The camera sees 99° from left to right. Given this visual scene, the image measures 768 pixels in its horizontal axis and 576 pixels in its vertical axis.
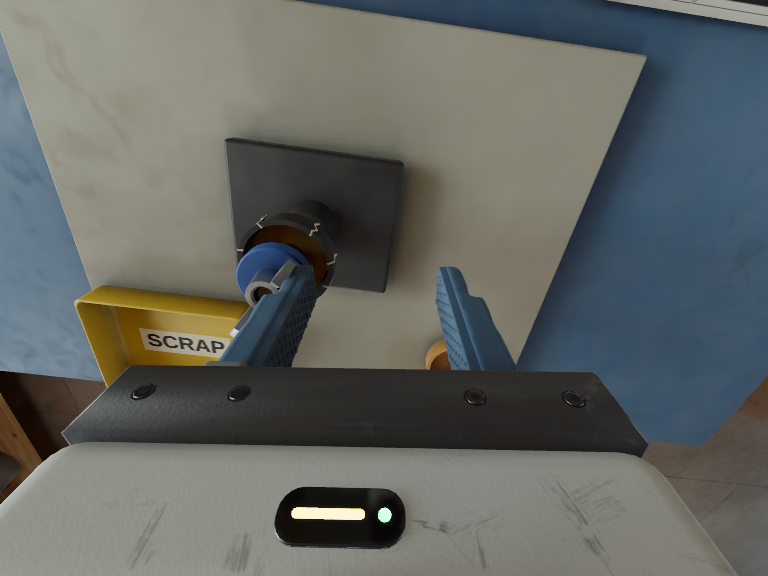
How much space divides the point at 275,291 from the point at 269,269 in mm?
14

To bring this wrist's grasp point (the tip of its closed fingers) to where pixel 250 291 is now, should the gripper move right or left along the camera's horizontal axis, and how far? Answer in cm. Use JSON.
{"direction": "left", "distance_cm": 6.1}

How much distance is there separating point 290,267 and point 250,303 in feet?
0.104

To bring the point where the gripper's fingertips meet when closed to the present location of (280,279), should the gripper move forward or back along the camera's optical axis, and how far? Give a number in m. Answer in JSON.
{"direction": "back", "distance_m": 0.019}

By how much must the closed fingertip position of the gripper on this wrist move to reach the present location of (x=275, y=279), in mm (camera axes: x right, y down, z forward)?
(-44, -2, -19)

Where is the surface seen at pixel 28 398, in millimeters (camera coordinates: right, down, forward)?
(-1806, 561, 1662)

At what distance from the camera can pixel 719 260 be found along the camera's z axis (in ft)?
0.973

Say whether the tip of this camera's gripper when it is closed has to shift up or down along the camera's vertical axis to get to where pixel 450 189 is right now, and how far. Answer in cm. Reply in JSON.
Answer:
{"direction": "up", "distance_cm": 7.6}

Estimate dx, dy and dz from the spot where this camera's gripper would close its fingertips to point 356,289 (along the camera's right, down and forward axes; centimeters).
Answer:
(-2.0, 0.4, 12.3)

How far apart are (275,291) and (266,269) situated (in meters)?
0.015

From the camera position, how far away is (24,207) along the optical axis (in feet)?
0.947

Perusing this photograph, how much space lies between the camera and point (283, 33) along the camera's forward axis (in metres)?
0.215

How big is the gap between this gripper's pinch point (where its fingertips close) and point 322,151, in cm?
12.6

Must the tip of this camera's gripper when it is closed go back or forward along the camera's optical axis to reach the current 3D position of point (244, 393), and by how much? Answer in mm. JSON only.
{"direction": "back", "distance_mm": 94}

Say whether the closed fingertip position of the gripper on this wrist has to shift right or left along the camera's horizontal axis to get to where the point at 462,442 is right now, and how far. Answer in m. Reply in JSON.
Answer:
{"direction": "right", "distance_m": 0.019}

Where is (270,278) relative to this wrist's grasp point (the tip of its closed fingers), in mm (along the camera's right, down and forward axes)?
(-51, -2, -4)

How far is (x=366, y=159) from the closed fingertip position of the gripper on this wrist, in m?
0.115

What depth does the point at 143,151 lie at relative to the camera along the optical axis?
0.252 meters

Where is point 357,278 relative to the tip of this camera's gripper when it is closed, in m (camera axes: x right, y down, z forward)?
(-0.019, -0.006, 0.117)

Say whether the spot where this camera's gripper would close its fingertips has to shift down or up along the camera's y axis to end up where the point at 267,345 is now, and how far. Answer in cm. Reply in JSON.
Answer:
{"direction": "down", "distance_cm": 2.1}
